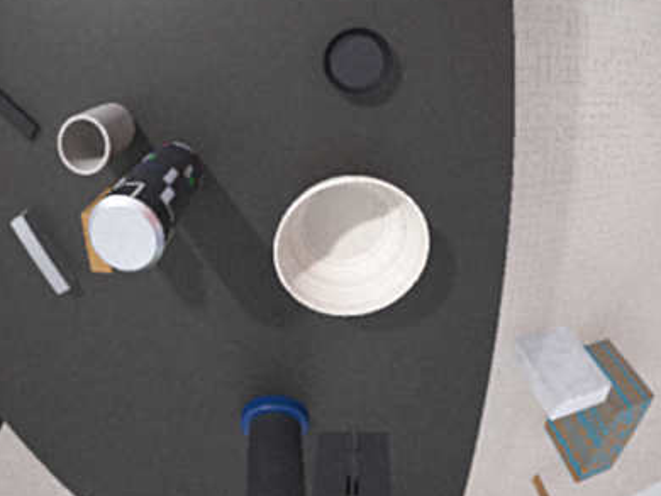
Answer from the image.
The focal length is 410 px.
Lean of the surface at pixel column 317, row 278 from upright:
26 degrees
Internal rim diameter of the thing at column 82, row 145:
4.2 cm
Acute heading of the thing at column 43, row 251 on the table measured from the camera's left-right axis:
69 degrees
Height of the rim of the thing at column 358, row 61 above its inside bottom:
1.0 cm
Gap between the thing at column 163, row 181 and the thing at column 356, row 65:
12.9 cm
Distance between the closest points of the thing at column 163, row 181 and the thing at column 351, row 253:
7.3 cm
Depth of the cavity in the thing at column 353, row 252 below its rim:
5.6 cm
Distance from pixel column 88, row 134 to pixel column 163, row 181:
12.5 cm
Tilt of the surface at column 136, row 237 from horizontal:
0 degrees
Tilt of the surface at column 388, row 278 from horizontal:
69 degrees
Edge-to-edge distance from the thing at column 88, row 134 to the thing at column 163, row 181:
2.2 cm
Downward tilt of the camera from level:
61 degrees
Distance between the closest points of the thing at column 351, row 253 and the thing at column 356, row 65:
6.6 cm
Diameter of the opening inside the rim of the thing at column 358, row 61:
5.7 cm
